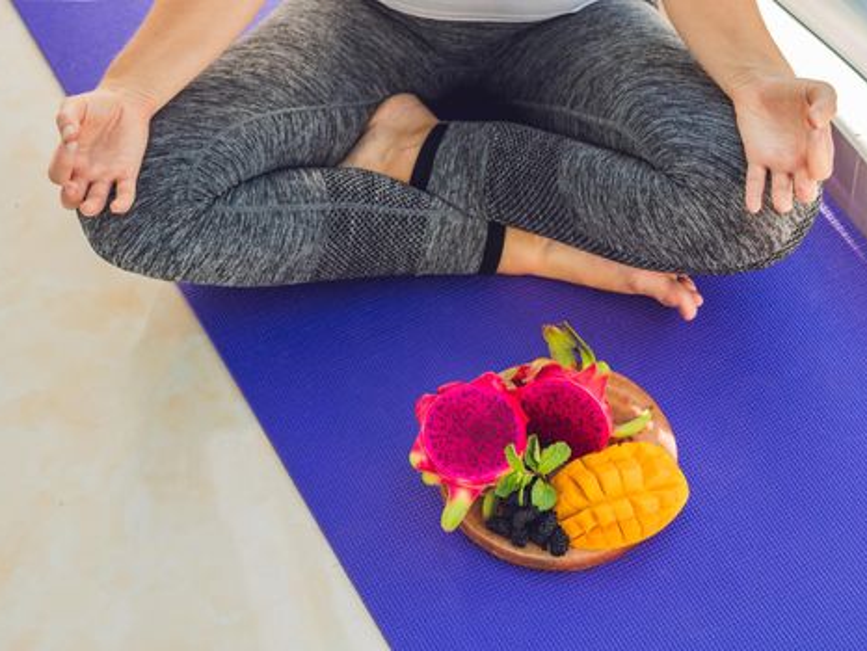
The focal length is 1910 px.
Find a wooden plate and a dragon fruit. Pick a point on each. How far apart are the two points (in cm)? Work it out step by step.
Wooden plate: at (575, 558), depth ~ 170.6 cm
Dragon fruit: at (467, 439), depth ~ 167.4 cm
Difference across the image ~ 14.5 cm
Depth difference = 170.6 - 167.4 = 3.2 cm
Straight-line distance = sqrt(difference across the image**2 + depth difference**2) = sqrt(14.5**2 + 3.2**2) = 14.8 cm
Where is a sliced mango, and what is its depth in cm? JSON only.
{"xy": [618, 495], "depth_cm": 168.0}
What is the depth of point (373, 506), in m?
1.78
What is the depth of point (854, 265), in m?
1.98
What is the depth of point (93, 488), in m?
1.81
